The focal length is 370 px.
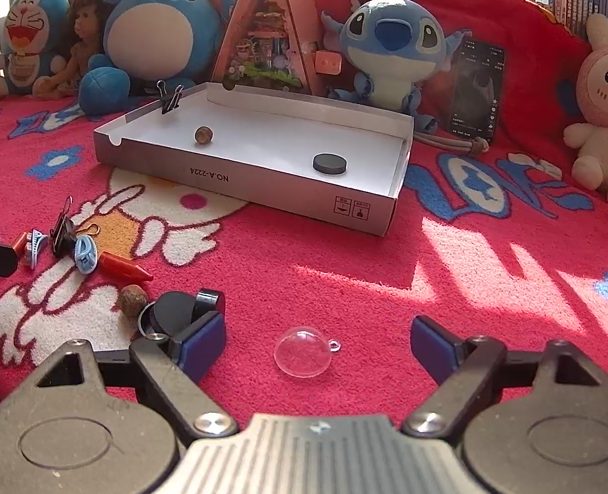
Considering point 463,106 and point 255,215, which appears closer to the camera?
point 255,215

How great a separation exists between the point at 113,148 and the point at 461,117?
18.39 inches

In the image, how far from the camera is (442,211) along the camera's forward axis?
12.27 inches

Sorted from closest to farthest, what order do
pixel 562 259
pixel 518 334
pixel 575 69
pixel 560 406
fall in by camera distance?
pixel 560 406 < pixel 518 334 < pixel 562 259 < pixel 575 69

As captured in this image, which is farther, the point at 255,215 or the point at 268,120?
the point at 268,120

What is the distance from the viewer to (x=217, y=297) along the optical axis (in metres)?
0.18

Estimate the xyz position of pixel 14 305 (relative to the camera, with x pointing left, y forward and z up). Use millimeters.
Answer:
(187, 180, -40)

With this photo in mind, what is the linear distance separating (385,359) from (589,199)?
1.233 ft

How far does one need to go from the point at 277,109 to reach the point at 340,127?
0.09 meters

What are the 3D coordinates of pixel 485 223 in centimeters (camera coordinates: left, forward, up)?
(-16.3, 30.0, 2.0)

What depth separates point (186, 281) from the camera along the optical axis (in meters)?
0.22

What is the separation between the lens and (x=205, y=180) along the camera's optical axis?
0.979 ft

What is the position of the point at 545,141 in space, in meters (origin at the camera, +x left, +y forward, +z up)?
(-0.370, 0.459, 0.160)

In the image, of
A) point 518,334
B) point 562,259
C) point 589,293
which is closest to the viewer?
point 518,334

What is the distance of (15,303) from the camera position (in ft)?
0.60

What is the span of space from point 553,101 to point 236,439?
625 mm

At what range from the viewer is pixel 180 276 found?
0.23m

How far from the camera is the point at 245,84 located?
51.3cm

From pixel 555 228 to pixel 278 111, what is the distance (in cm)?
37.0

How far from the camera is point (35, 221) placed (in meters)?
0.25

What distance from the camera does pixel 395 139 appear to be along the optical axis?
433mm

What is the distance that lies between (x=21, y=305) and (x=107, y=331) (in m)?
0.07

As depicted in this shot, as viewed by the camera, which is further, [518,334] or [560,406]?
[518,334]
